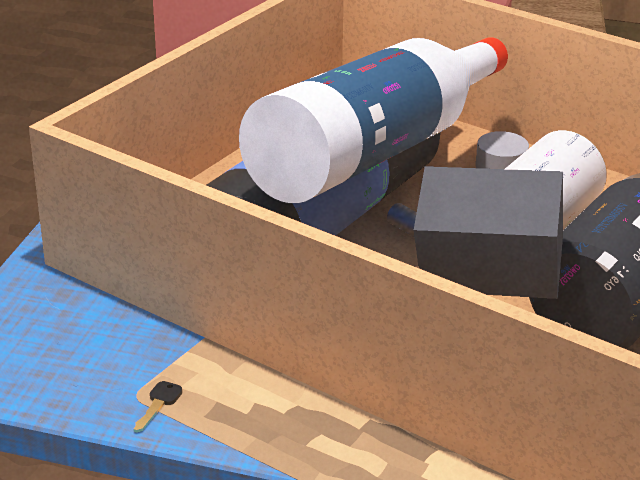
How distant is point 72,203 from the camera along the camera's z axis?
995mm

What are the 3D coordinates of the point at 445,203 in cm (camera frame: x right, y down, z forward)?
(8.1, -2.4, 88.0)

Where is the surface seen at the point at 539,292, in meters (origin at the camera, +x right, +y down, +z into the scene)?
(0.144, 0.035, 0.895)

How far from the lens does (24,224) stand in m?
2.826

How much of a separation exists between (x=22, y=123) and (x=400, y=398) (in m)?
2.460

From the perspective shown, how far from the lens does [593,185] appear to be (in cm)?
107.7

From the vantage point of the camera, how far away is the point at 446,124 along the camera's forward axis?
1041mm

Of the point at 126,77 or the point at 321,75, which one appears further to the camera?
the point at 126,77

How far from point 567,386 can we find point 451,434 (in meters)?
0.104

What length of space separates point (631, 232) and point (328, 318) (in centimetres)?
21.9

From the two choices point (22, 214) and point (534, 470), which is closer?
point (534, 470)

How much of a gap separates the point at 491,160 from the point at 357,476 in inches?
15.28

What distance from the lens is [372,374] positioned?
34.98 inches

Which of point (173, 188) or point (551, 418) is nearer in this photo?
point (551, 418)

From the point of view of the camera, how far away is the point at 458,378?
844 mm

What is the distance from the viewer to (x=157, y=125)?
3.583ft

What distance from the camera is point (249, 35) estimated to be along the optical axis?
45.56 inches
